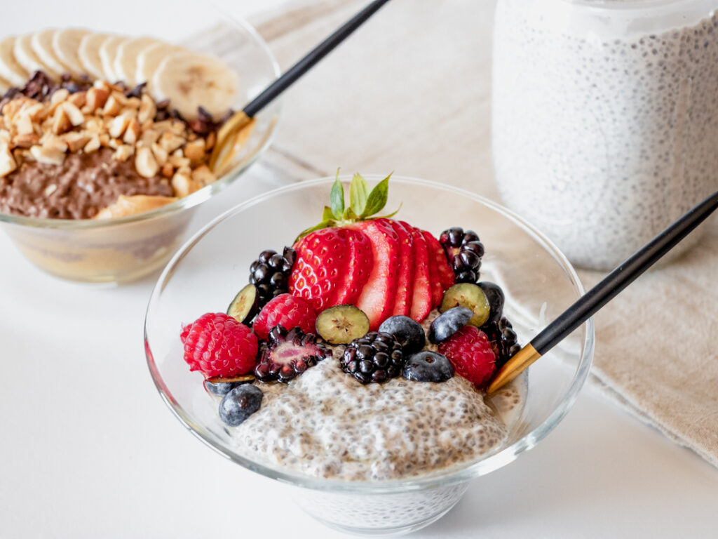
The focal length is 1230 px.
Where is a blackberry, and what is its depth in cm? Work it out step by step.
Position in the image: (288, 354)
Opposite edges: (254, 367), (321, 342)
Span in the image = sqrt((321 - 254)^2 + (367 - 342)^2) = 72 px
True span: about 2.0 cm
Distance = focal length * true span / span in the image = 1230 * 2.0 / 72 = 34.2 cm
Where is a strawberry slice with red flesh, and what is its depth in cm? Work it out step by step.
Position in the image: (381, 271)
Opposite edges: (378, 328), (382, 218)
Span in the image = sqrt((382 - 378)^2 + (328 - 218)^2) = 110 px
True span: about 3.3 cm
Distance = focal length * true span / span in the image = 1230 * 3.3 / 110 = 36.9 cm
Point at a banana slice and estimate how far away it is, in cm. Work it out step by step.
Position in the image: (195, 84)
Opposite edges: (153, 76), (238, 92)
Span in the image = sqrt((238 - 153)^2 + (92 - 76)^2) = 86 px
True span: about 3.4 cm
Distance = focal length * true span / span in the image = 1230 * 3.4 / 86 = 48.6 cm
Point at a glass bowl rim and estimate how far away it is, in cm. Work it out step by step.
Position in the image: (395, 483)
Opposite edges: (144, 335), (585, 379)
Span in the image = sqrt((585 - 144)^2 + (379 - 335)^2) = 443 px
True span: about 11.6 cm
Distance = focal length * true span / span in the image = 1230 * 11.6 / 443 = 32.2 cm
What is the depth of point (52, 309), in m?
0.441
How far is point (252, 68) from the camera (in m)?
0.497
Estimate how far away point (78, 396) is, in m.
0.408
